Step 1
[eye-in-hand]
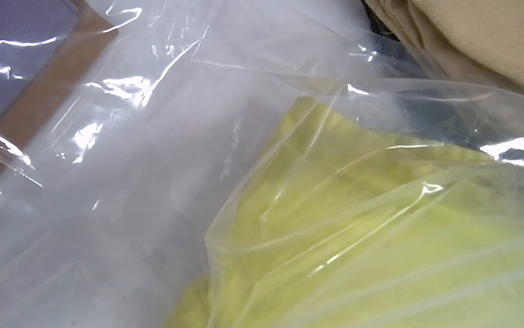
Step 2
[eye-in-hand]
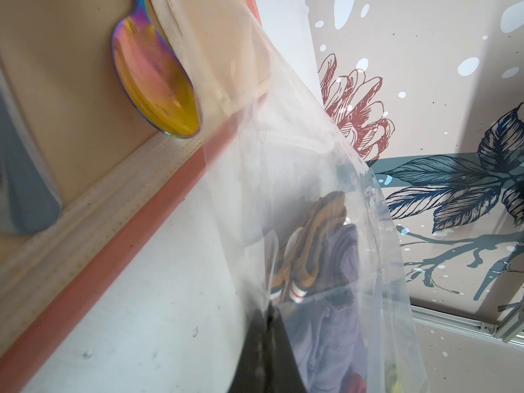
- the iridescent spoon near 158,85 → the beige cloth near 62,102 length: 0.035 meters
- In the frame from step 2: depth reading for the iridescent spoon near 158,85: 0.097 meters
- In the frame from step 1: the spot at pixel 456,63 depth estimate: 0.223 meters
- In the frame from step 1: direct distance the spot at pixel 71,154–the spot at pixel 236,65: 0.146 meters
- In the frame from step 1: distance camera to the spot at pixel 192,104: 0.263 meters
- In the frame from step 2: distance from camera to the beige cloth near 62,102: 0.080 meters
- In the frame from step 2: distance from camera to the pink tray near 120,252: 0.095 meters
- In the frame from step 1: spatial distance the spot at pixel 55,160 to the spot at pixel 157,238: 0.098 meters
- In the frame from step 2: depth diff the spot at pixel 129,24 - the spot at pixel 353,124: -0.329 meters
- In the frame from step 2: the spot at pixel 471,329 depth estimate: 0.728 meters
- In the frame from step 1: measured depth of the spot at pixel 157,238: 0.231 meters
